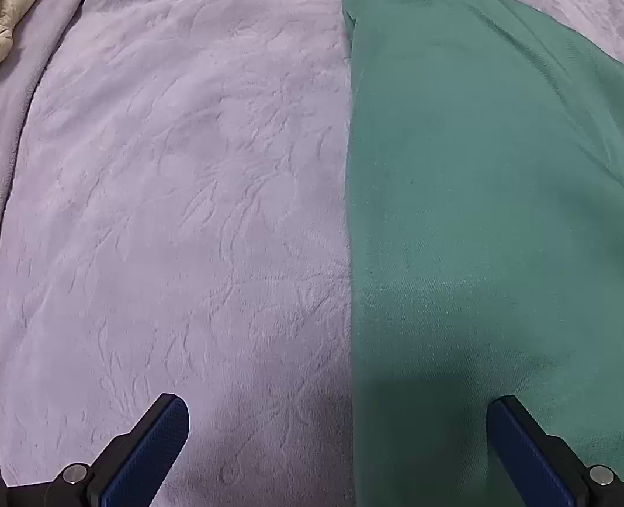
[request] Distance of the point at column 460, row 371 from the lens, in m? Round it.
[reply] Around 0.11 meters.
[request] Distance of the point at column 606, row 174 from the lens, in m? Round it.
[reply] Around 0.12 meters.
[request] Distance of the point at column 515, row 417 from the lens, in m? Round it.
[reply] Around 0.09 meters.
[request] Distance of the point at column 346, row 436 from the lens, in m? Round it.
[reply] Around 0.13 meters.
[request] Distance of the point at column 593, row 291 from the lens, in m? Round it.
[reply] Around 0.11 meters.
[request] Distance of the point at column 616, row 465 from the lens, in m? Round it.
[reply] Around 0.09 meters.
